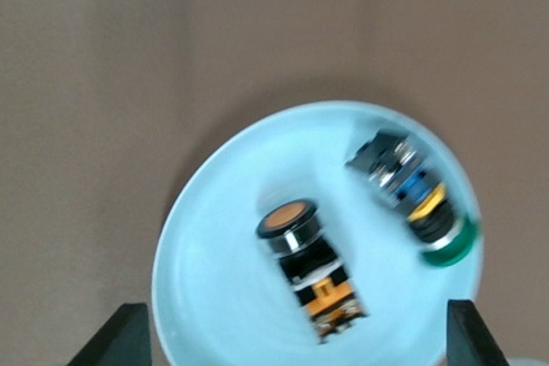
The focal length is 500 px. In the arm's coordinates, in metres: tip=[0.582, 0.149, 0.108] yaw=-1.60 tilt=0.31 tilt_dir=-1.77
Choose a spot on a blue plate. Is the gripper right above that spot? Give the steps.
Blue plate: pixel (238, 336)
Going straight down, the gripper lands at: (251, 209)
Gap right in the picture ≈ -0.011 m
Gap up in the picture ≈ -0.071 m
Picture right, in the arm's axes = (cos(yaw), sin(yaw)) = (cos(-1.60), sin(-1.60)) = (-0.029, -1.000)
Picture up, in the arm's axes = (-sin(yaw), cos(yaw)) = (1.000, -0.029)
Move = gap right × picture right + gap up × picture up = -0.011 × (-0.029, -1.000) + (-0.071) × (1.000, -0.029) = (-0.071, 0.013) m
Goal = tip + move = (0.582, 0.149) + (-0.071, 0.013) = (0.511, 0.162) m
Length of the move = √((-0.071)² + 0.013²) = 0.072 m
Lined up (within 0.02 m)? 0.072 ≥ 0.02, so no
